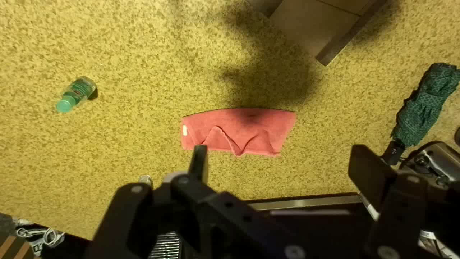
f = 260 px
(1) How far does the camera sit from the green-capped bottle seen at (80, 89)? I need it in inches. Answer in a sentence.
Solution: The estimated depth of the green-capped bottle seen at (80, 89) from the camera is 20.9 inches.
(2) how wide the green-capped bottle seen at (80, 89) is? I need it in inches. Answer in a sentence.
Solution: Measured across, the green-capped bottle seen at (80, 89) comes to 1.7 inches.
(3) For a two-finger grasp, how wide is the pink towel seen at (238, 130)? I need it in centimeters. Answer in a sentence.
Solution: The true width of the pink towel seen at (238, 130) is 12.4 centimeters.
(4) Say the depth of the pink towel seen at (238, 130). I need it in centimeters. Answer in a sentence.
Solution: From the viewpoint of this photo, the pink towel seen at (238, 130) is 65.2 centimeters away.
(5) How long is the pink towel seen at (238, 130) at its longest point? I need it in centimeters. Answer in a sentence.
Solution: At its longest, the pink towel seen at (238, 130) measures roughly 26.1 centimeters.
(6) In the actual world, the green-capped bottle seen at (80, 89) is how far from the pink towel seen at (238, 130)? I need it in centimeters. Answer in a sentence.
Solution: The 3D distance between the green-capped bottle seen at (80, 89) and the pink towel seen at (238, 130) comes to 35.3 centimeters.
